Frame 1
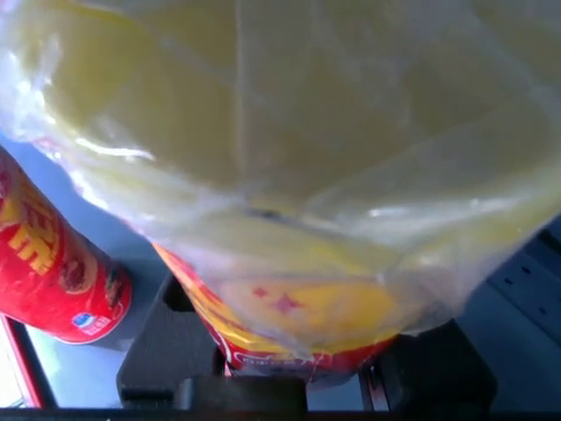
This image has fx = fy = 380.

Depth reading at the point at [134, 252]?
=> 30.3 centimeters
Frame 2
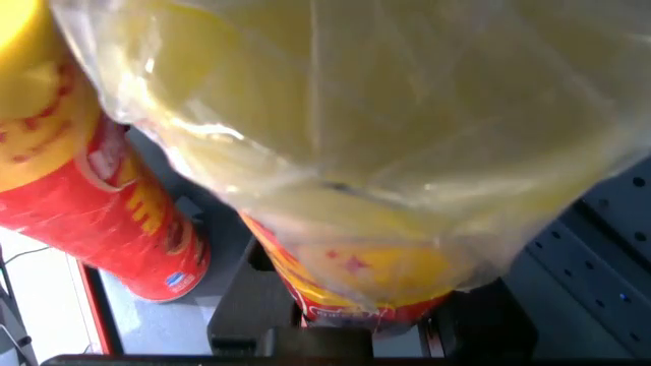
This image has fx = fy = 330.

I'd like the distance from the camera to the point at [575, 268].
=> 23.8 centimeters
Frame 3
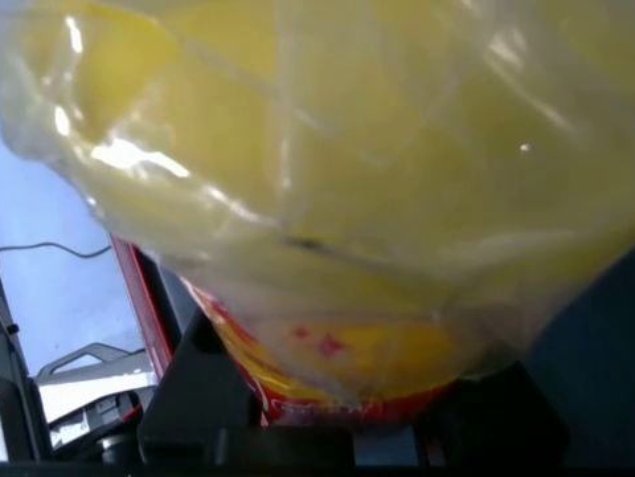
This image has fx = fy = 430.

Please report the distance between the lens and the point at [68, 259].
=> 125.5 centimeters
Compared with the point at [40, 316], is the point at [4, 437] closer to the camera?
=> yes
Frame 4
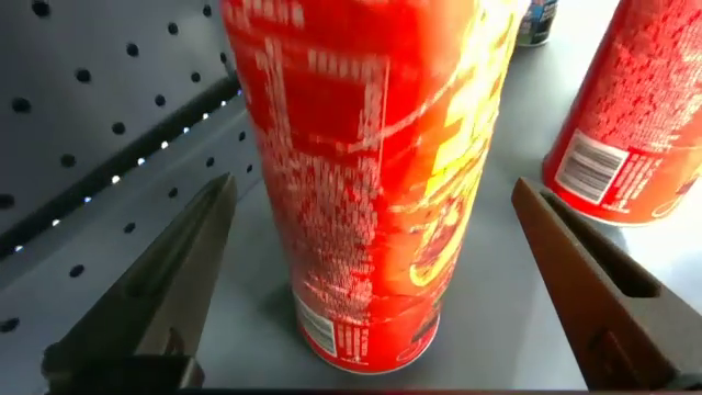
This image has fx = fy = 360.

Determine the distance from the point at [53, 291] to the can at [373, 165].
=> 15.8 centimeters
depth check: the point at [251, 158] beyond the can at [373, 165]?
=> yes
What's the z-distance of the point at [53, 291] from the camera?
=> 15.0 centimeters
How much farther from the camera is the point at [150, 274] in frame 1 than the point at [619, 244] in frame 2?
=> 7.8 centimeters
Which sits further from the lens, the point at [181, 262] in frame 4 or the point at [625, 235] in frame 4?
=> the point at [625, 235] in frame 4
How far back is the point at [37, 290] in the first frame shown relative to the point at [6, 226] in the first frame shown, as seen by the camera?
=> 3.2 centimeters
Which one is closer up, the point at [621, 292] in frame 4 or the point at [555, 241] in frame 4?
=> the point at [621, 292] in frame 4
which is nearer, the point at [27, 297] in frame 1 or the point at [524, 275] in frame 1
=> the point at [27, 297] in frame 1
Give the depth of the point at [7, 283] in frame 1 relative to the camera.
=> 16.5 centimeters
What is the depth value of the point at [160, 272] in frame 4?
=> 8.2 centimeters
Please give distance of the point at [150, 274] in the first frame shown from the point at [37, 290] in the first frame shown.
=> 11.3 centimeters
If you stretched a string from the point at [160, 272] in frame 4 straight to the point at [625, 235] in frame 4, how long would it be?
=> 24.6 centimeters
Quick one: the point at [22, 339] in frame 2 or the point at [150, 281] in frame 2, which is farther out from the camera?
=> the point at [22, 339] in frame 2
